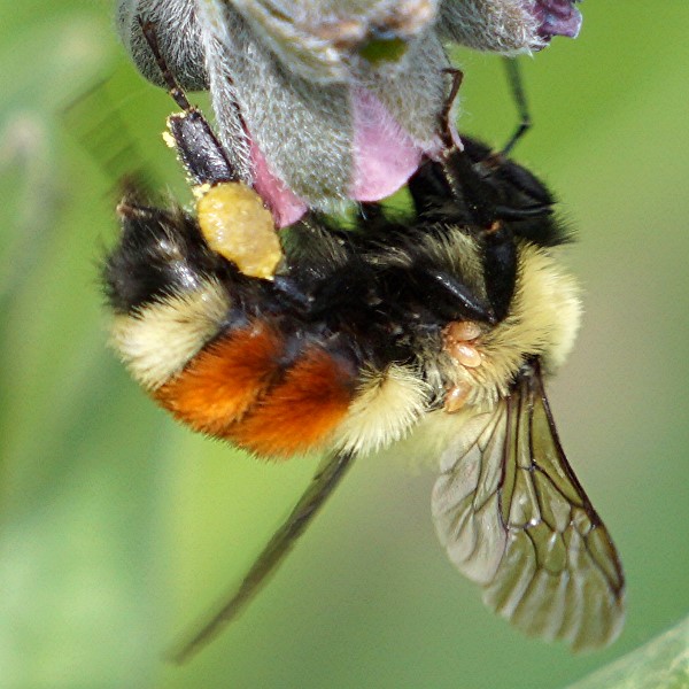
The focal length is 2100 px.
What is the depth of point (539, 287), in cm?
5.6
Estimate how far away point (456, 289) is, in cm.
5.4
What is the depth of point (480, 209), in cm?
5.3
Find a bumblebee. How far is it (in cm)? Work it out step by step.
Location: (388, 369)
Edge pixels: (131, 194), (622, 575)
Span in pixels = √((622 − 131)² + (575 − 194)²) = 621 px
Real span ≈ 1.6 cm
Distance = focal length × real span ÷ span in pixels = 2100 × 1.6 ÷ 621 = 5.4 cm
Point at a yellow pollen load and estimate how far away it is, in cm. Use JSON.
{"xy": [240, 229], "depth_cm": 5.0}
